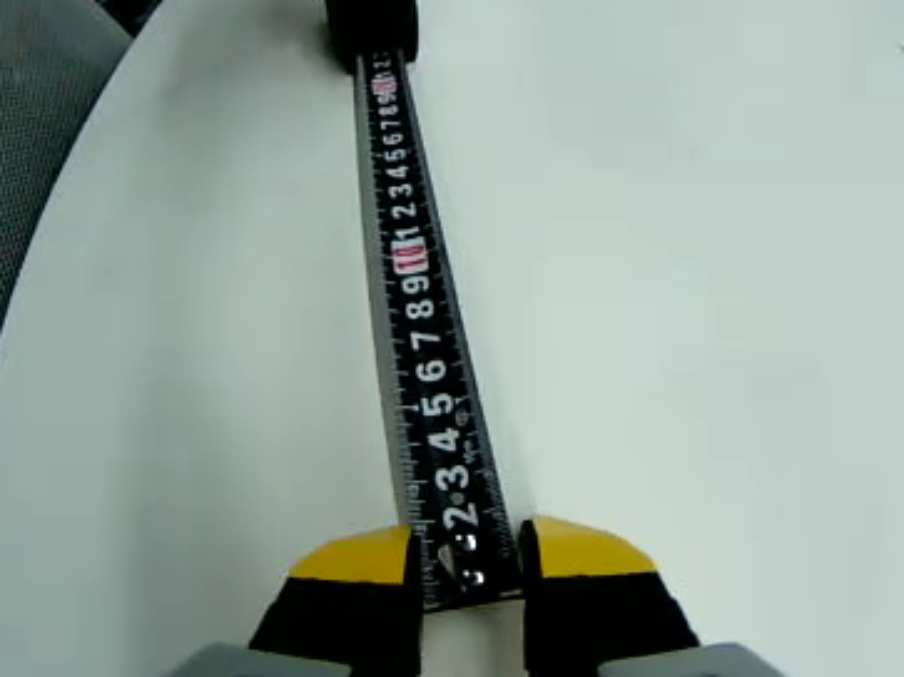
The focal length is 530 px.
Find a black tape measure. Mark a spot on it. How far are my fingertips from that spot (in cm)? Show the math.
Where the fingertips would meet: at (493, 521), depth ≈ 12.5 cm
Black tape measure: at (449, 484), depth ≈ 12.2 cm
Forward = object depth - fingertip depth = 12.2 - 12.5 = -0.3 cm
Right of the fingertips ≈ -1.1 cm
Down from the fingertips ≈ -1.2 cm
Straight-line distance = √(forward² + right² + down²) = √((-0.3)² + (-1.1)² + (-1.2)²) = 1.7 cm
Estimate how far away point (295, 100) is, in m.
0.240
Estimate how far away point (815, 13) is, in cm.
29.7
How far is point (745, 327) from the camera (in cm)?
15.8
